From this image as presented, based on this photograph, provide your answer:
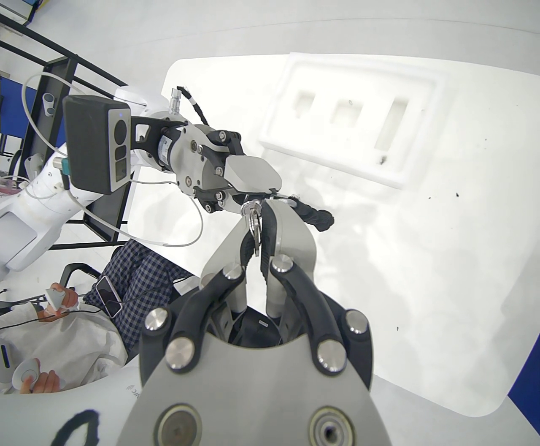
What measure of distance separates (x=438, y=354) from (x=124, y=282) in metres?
0.964

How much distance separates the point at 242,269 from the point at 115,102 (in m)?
0.160

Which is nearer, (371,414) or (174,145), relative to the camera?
(371,414)

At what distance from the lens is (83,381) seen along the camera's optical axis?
58.0 cm

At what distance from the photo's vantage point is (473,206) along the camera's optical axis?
318 mm

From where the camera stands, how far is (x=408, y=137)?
0.339 m

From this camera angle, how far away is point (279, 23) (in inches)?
44.72

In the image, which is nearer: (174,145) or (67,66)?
(174,145)

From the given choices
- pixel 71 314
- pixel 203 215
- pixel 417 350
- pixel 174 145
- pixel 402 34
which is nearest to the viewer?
pixel 174 145

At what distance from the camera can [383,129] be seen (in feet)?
1.177

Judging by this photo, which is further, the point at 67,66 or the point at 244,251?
the point at 67,66

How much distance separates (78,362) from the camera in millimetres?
594

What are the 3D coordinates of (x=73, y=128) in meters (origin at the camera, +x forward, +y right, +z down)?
(0.138, -0.137, -0.063)

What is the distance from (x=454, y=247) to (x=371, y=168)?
0.199 metres

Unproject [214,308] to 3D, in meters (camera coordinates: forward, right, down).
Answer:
(0.074, -0.018, 0.035)

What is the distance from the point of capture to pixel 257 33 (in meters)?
1.193

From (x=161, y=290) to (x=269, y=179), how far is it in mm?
729

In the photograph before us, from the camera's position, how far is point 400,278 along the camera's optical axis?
359 mm

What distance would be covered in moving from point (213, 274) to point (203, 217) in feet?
1.576

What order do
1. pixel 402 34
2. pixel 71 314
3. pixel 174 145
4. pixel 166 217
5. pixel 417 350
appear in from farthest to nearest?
pixel 402 34
pixel 71 314
pixel 166 217
pixel 417 350
pixel 174 145

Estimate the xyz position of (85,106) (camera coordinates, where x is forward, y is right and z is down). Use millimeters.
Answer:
(131, -122, -75)

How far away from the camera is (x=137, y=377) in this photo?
327mm

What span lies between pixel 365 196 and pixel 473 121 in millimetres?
226
